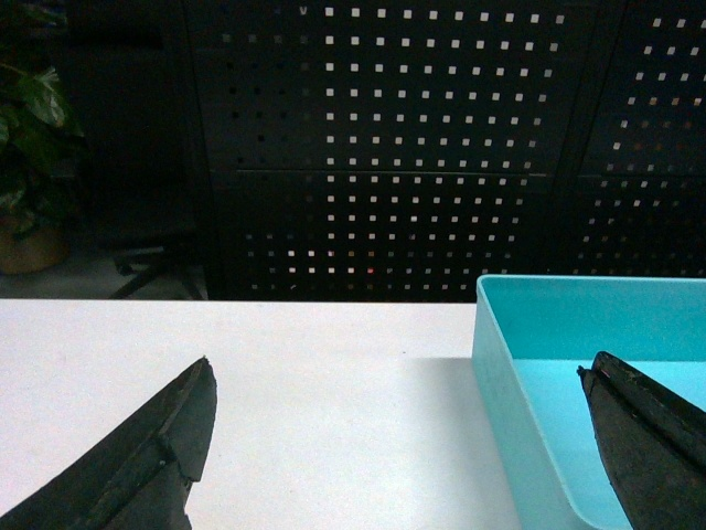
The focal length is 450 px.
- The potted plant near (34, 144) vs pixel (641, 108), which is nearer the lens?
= pixel (641, 108)
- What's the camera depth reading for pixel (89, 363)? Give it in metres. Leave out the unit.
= 0.451
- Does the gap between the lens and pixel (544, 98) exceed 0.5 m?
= yes
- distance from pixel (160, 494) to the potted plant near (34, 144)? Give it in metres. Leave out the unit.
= 1.778
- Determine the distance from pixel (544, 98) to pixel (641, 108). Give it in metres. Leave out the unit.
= 0.164
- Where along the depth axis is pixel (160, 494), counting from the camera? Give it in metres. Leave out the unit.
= 0.076
